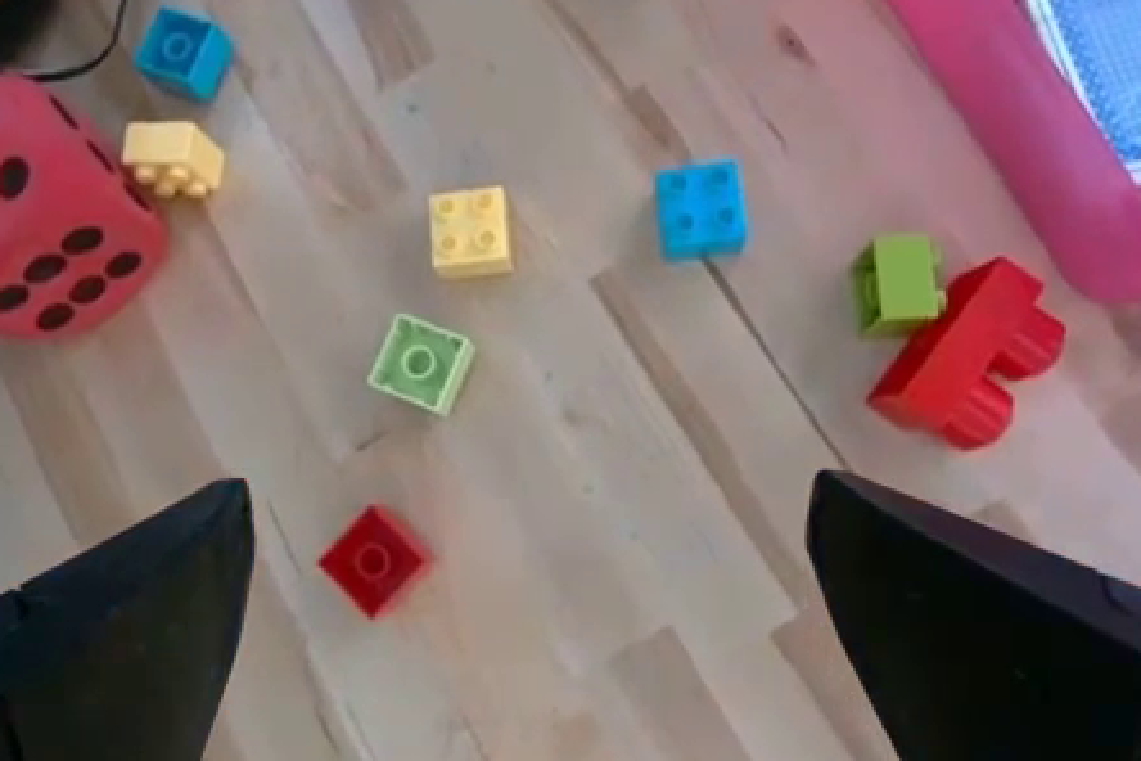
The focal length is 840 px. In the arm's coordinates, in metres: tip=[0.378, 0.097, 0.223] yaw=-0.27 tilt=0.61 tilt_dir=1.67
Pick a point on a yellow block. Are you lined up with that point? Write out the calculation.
Yellow block: pixel (474, 230)
Where the gripper would land if it went straight down: (641, 540)
Offset right in the picture ≈ -0.063 m
Offset up in the picture ≈ 0.125 m
Picture right, in the arm's axes = (cos(yaw), sin(yaw)) = (cos(-0.27), sin(-0.27)) = (0.964, -0.267)
Picture up, in the arm's axes = (-sin(yaw), cos(yaw)) = (0.267, 0.964)
Move = offset right * picture right + offset up * picture up = -0.063 * (0.964, -0.267) + 0.125 * (0.267, 0.964) = (-0.027, 0.137) m
Goal = tip + move = (0.378, 0.097) + (-0.027, 0.137) = (0.351, 0.234) m
Distance to move = sqrt((-0.027)^2 + 0.137^2) = 0.140 m
Lined up (within 0.02 m)? 0.140 >= 0.02, so no
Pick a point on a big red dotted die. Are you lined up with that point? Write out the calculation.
Big red dotted die: pixel (19, 196)
Where the gripper would land if it went straight down: (641, 540)
Offset right in the picture ≈ -0.222 m
Offset up in the picture ≈ 0.125 m
Picture right, in the arm's axes = (cos(yaw), sin(yaw)) = (cos(-0.27), sin(-0.27)) = (0.964, -0.267)
Picture up, in the arm's axes = (-sin(yaw), cos(yaw)) = (0.267, 0.964)
Move = offset right * picture right + offset up * picture up = -0.222 * (0.964, -0.267) + 0.125 * (0.267, 0.964) = (-0.181, 0.180) m
Goal = tip + move = (0.378, 0.097) + (-0.181, 0.180) = (0.197, 0.277) m
Distance to move = sqrt((-0.181)^2 + 0.180^2) = 0.255 m
Lined up (within 0.02 m)? 0.255 >= 0.02, so no
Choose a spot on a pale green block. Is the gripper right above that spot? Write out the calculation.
Pale green block: pixel (420, 363)
Where the gripper would land if it went straight down: (641, 540)
Offset right in the picture ≈ -0.085 m
Offset up in the picture ≈ 0.070 m
Picture right, in the arm's axes = (cos(yaw), sin(yaw)) = (cos(-0.27), sin(-0.27)) = (0.964, -0.267)
Picture up, in the arm's axes = (-sin(yaw), cos(yaw)) = (0.267, 0.964)
Move = offset right * picture right + offset up * picture up = -0.085 * (0.964, -0.267) + 0.070 * (0.267, 0.964) = (-0.063, 0.090) m
Goal = tip + move = (0.378, 0.097) + (-0.063, 0.090) = (0.315, 0.187) m
Distance to move = sqrt((-0.063)^2 + 0.090^2) = 0.110 m
Lined up (within 0.02 m)? 0.110 >= 0.02, so no
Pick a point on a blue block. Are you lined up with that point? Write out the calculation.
Blue block: pixel (700, 206)
Where the gripper would land if it went straight down: (641, 540)
Offset right in the picture ≈ 0.028 m
Offset up in the picture ≈ 0.128 m
Picture right, in the arm's axes = (cos(yaw), sin(yaw)) = (cos(-0.27), sin(-0.27)) = (0.964, -0.267)
Picture up, in the arm's axes = (-sin(yaw), cos(yaw)) = (0.267, 0.964)
Move = offset right * picture right + offset up * picture up = 0.028 * (0.964, -0.267) + 0.128 * (0.267, 0.964) = (0.061, 0.116) m
Goal = tip + move = (0.378, 0.097) + (0.061, 0.116) = (0.439, 0.213) m
Distance to move = sqrt(0.061^2 + 0.116^2) = 0.131 m
Lined up (within 0.02 m)? 0.131 >= 0.02, so no
